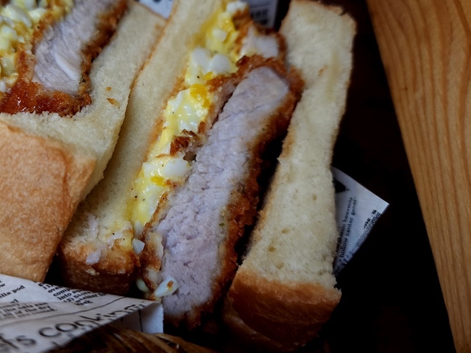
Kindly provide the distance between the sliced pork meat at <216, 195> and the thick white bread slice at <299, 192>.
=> 2.6 centimetres
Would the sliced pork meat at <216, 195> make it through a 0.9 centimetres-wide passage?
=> no
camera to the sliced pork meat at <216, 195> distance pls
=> 19.6 centimetres
